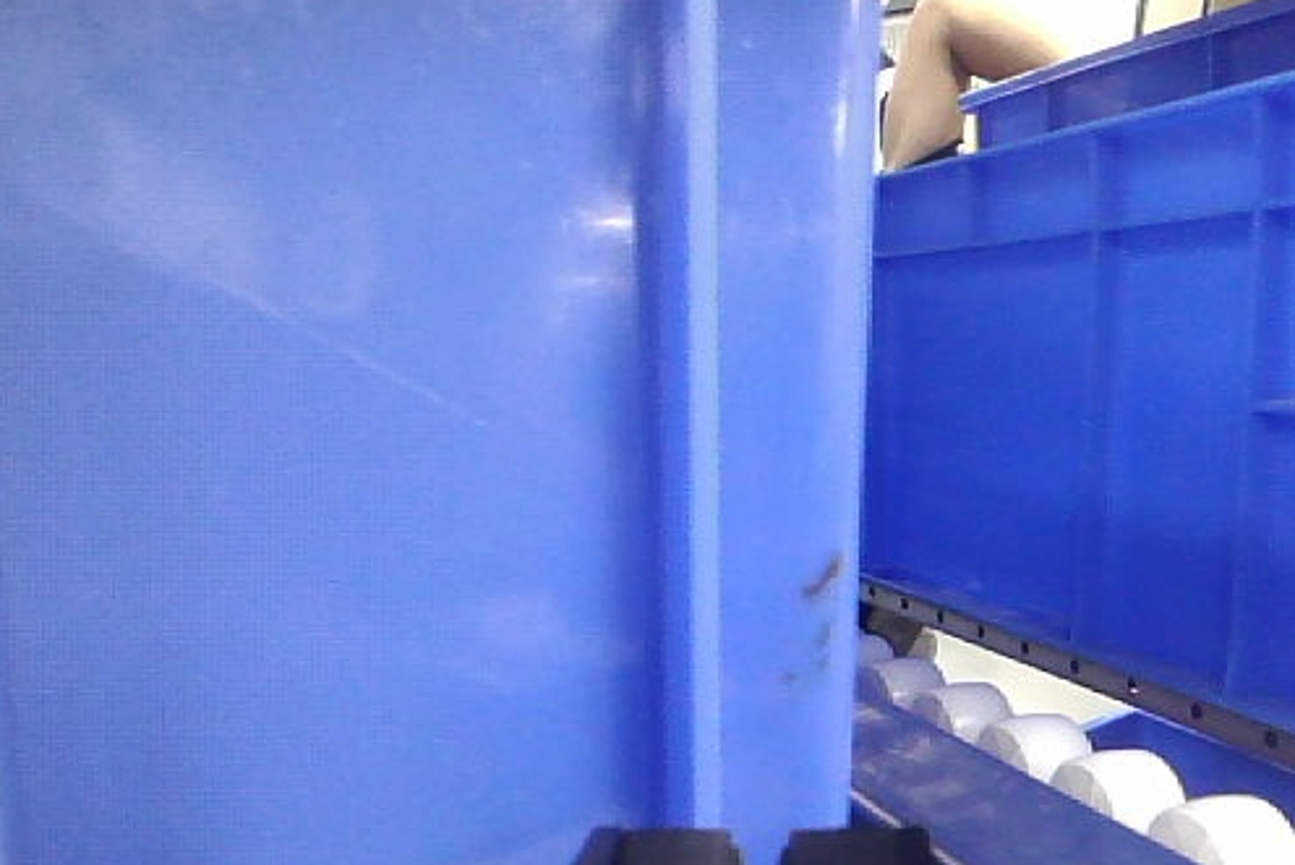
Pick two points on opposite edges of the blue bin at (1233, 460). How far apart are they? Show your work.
True size ≈ 16.0 cm
Edges: (1233, 90), (1233, 706)
Apparent size = 706 − 90 = 616 px
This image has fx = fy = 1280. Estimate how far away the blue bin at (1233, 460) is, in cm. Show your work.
Distance from the camera = focal length × true size / apparent size = 1280 × 16.0 / 616 = 33.2 cm
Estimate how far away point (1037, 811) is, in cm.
27.7
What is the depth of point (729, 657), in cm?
20.8
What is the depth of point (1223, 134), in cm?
33.3
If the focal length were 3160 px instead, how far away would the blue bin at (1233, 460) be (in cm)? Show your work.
Distance from the camera = focal length × true size / apparent size = 3160 × 16.0 / 616 = 82.1 cm
